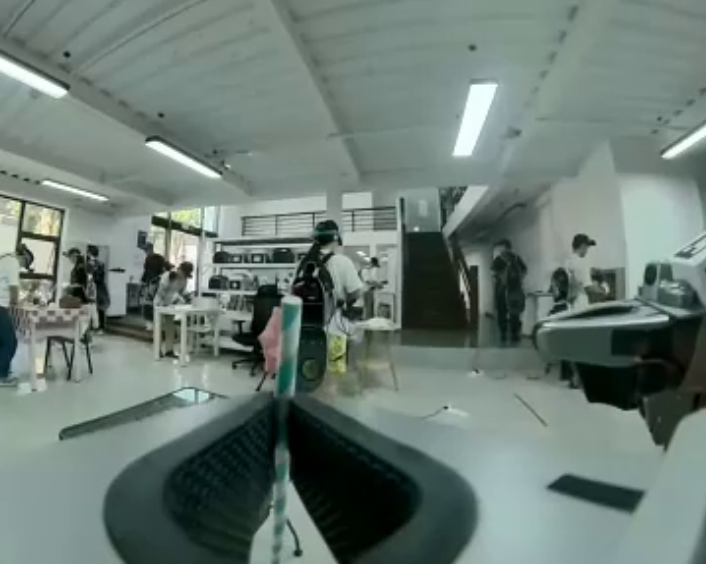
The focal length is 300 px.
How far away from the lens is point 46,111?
5.763 ft

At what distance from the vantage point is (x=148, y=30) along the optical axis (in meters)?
1.34

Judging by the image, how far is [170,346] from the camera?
4059 millimetres

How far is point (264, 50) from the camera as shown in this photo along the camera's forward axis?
180.8cm

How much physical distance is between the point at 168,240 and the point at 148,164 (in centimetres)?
157.3

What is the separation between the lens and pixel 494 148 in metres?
3.73

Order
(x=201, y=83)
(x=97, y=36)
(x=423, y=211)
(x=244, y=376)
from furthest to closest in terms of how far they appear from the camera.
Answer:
1. (x=423, y=211)
2. (x=244, y=376)
3. (x=201, y=83)
4. (x=97, y=36)

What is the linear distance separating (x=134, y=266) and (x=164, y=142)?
3.46m

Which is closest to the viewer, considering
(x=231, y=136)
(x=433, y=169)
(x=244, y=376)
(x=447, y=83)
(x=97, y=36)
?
(x=97, y=36)

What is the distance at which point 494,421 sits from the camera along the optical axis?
2.52 m

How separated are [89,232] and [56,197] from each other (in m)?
0.95

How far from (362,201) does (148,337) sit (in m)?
4.62

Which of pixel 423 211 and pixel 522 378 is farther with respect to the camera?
pixel 423 211

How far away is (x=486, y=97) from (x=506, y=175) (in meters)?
2.64

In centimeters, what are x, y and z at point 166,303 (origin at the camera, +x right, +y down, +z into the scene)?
(-278.8, 38.4, 391.1)

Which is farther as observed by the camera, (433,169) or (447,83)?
(433,169)

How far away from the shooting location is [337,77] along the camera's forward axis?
2228 millimetres

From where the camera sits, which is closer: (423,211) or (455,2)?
(455,2)

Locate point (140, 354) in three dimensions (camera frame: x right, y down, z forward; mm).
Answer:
(-3120, 1189, 3704)

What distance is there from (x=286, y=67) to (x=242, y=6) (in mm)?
689

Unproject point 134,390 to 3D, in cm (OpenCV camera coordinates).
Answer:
(-219.2, 120.1, 248.7)

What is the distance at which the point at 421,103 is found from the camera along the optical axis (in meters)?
2.67

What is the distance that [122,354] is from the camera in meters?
3.55
